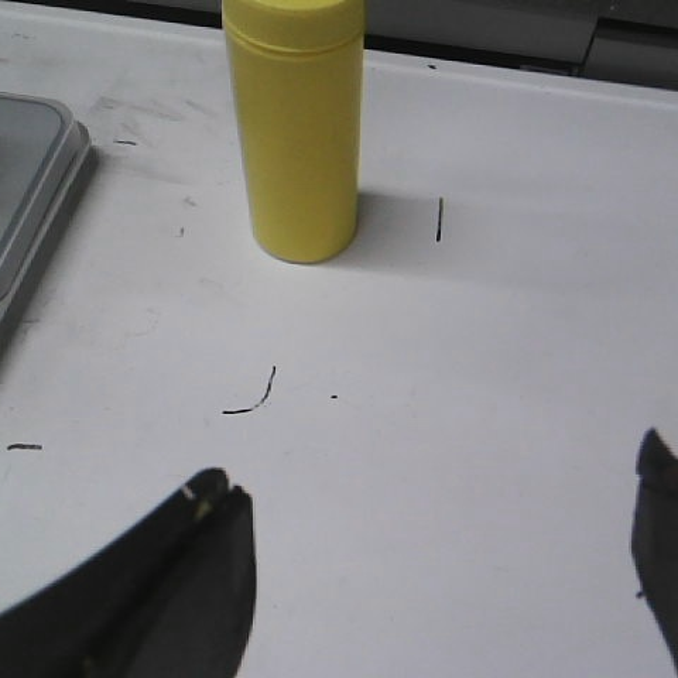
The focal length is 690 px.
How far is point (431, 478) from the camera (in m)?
0.348
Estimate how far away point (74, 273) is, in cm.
39.2
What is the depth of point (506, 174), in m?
0.480
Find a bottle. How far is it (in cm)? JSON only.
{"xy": [295, 50], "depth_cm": 29.4}
